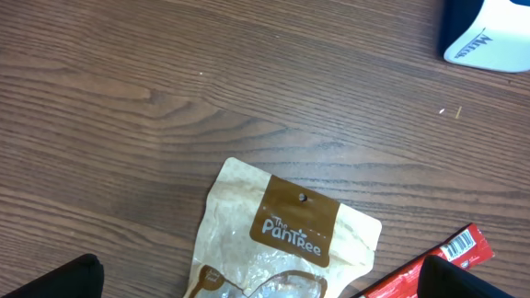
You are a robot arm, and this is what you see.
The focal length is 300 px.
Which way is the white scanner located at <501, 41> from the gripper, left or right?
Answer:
Right, I think.
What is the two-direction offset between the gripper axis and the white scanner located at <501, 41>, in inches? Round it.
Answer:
You'd move 8 in right and 2 in up.
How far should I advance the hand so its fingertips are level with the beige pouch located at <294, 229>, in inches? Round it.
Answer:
Close to 5 in.
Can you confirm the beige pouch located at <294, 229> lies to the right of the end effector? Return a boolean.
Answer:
True
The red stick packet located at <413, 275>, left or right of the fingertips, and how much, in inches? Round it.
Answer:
Maybe 2 in right.
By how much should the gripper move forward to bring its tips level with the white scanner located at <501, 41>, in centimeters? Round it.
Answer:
Looks like 20 cm.
